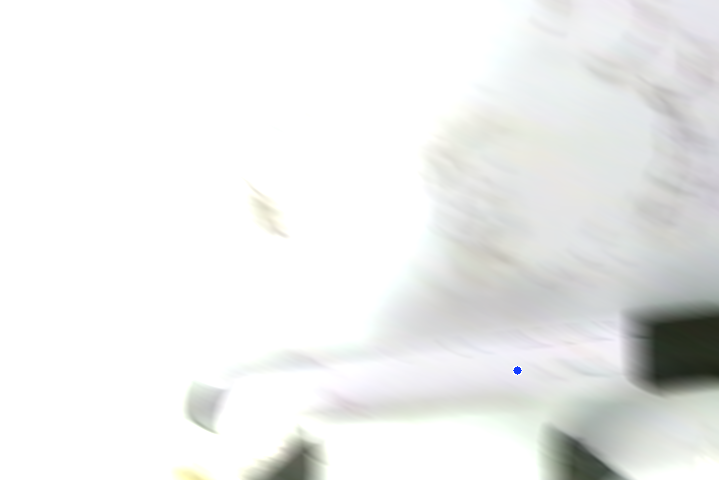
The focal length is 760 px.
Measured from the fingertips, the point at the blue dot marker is 1.0 inches away.
